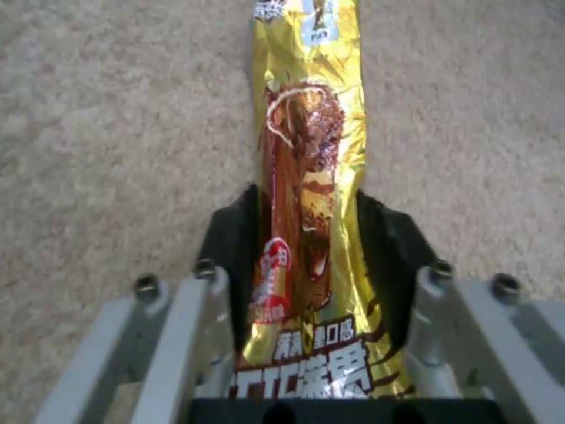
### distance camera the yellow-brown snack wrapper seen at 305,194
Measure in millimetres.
About 121 millimetres from the camera.

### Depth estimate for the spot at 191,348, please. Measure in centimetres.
I'd say 6.1 centimetres.

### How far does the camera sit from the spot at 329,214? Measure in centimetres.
About 12.1 centimetres.

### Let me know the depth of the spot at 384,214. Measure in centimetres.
I'd say 10.5 centimetres.

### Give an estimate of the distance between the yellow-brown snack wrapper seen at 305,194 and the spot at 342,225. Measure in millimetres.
Somewhere around 18 millimetres.

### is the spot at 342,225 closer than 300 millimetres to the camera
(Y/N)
Y.

